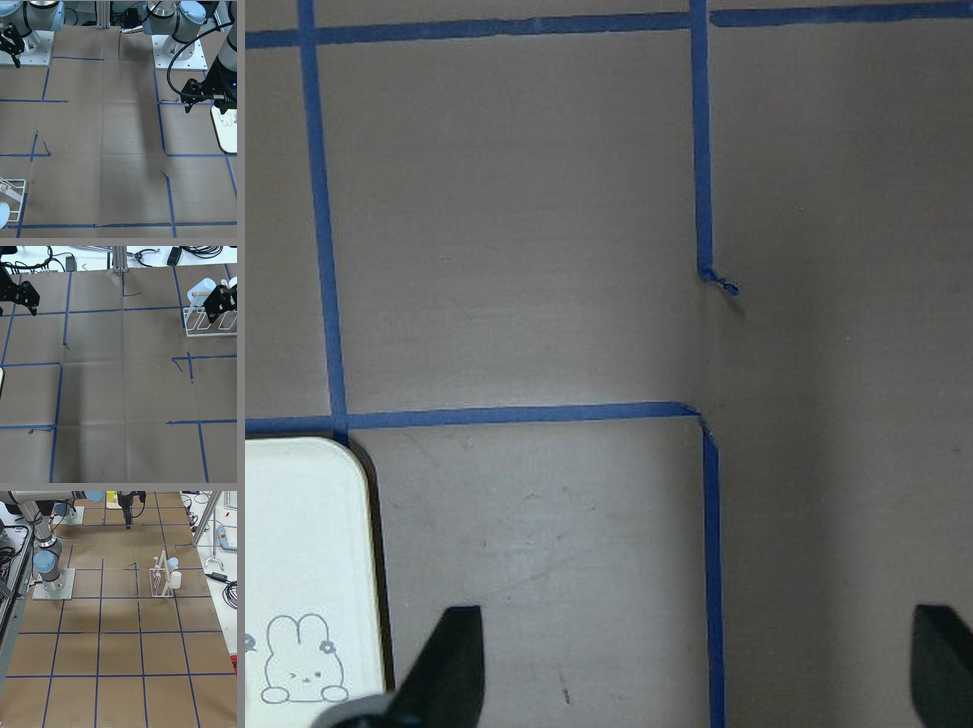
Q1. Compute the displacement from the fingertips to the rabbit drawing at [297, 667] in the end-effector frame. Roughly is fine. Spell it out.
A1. Left twenty-five centimetres, down eighteen centimetres and forward twenty-nine centimetres

